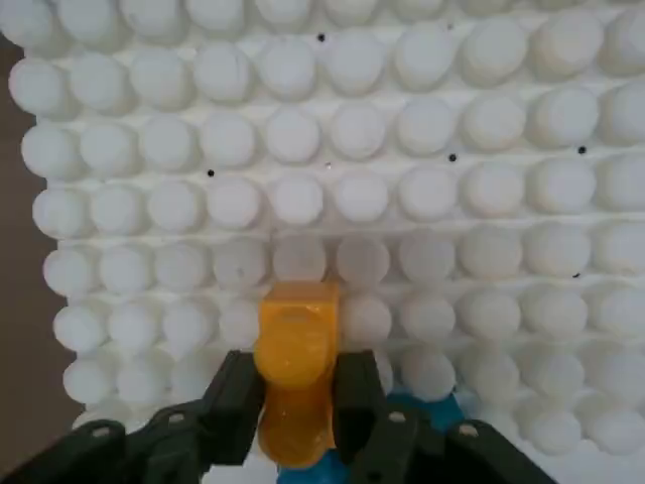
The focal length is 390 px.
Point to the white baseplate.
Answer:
(403, 151)

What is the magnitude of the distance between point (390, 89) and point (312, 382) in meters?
0.141

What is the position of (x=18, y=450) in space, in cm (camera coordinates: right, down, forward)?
(-20.8, 13.8, 26.3)

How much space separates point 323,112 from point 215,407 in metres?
0.144

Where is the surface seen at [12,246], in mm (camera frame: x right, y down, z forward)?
(-198, 0, 244)

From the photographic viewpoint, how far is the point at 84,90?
0.190 meters

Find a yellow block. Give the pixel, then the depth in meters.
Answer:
[294,348], 0.124 meters

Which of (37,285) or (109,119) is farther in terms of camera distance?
(37,285)

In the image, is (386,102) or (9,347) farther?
(9,347)

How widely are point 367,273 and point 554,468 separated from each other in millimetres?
165

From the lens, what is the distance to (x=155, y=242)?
8.40 inches

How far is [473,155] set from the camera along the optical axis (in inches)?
7.59

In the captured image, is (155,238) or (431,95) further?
(155,238)

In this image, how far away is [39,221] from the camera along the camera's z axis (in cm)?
20.0

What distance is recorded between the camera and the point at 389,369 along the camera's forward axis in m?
0.202

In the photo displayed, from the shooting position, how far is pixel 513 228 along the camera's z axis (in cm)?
19.2

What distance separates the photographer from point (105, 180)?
20.6 centimetres

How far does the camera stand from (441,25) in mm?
174

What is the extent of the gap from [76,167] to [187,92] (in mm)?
72
